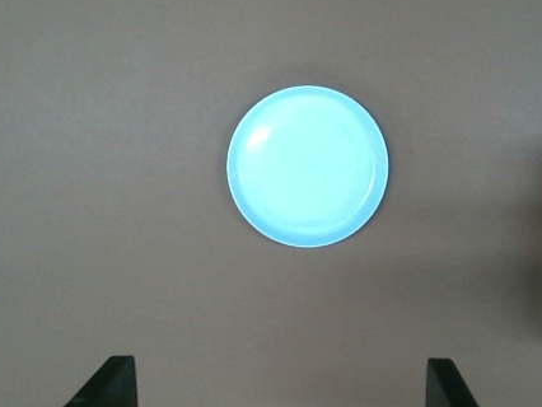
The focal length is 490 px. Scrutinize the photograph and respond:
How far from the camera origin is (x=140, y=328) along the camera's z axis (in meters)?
0.62

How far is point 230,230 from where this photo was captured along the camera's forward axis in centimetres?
59.9

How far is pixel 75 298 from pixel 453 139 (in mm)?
496

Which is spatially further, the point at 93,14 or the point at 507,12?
the point at 93,14

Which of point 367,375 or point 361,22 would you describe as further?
point 367,375

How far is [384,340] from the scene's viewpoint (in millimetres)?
597

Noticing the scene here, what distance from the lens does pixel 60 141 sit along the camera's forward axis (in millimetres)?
606

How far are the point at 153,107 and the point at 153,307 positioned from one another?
241 mm

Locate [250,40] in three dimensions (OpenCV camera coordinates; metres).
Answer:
(-0.024, -0.191, 0.577)

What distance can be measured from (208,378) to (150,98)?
34.7 cm

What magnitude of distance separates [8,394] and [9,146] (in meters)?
0.31

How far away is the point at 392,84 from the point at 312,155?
4.97 inches

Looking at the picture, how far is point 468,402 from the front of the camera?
11.9 centimetres

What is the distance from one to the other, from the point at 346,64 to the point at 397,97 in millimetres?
71

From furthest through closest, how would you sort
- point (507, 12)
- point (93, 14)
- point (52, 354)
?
point (52, 354)
point (93, 14)
point (507, 12)

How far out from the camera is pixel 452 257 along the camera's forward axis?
1.908ft

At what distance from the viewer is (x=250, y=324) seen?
0.61 metres

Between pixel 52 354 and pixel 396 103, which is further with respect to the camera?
pixel 52 354

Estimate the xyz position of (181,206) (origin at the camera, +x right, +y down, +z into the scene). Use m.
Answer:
(-0.106, 0.004, 0.602)

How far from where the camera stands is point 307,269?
59.7cm

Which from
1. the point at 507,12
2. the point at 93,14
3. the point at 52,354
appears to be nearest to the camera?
the point at 507,12

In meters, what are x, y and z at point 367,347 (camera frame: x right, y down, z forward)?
(0.119, 0.178, 0.600)

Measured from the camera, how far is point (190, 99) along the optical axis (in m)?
0.59
